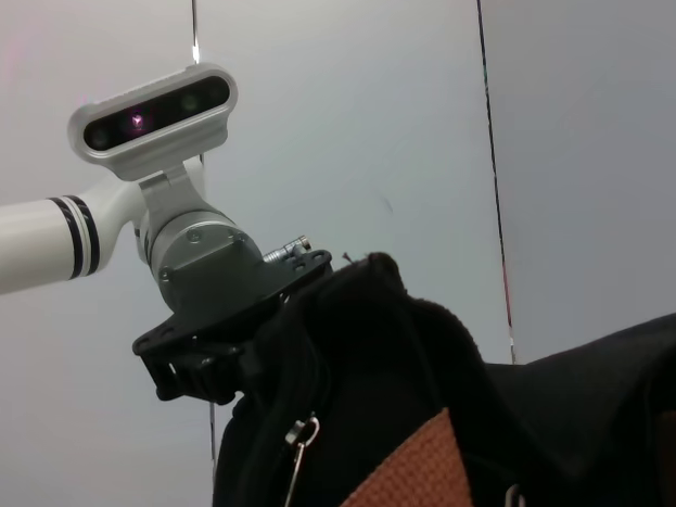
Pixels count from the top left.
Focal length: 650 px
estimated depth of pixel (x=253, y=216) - 84.1 centimetres
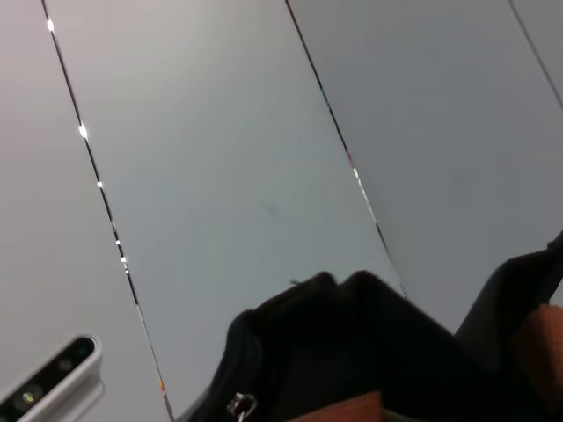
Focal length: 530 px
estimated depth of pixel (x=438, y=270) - 82.1 centimetres
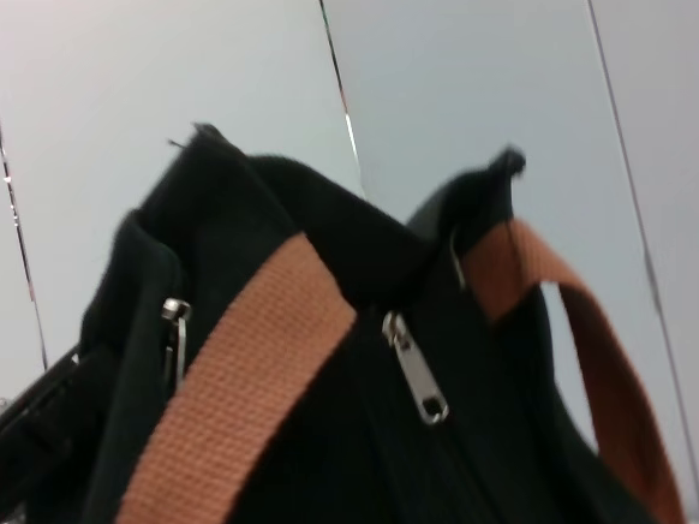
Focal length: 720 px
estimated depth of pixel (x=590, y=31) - 65.1 centimetres
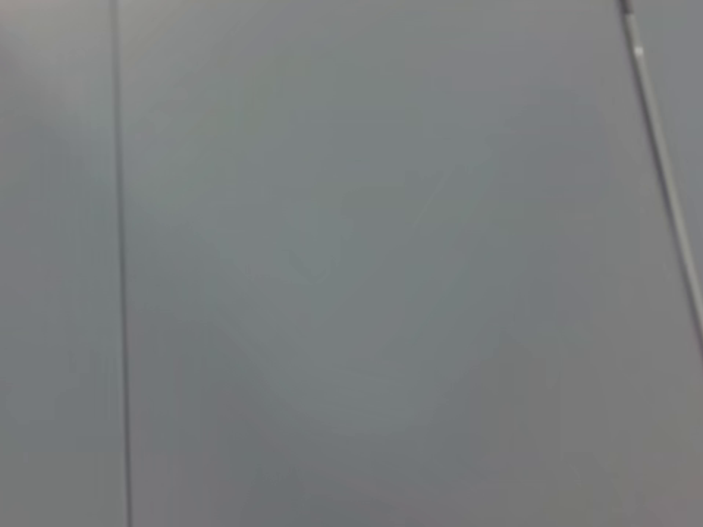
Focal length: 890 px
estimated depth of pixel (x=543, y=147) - 57.8 centimetres
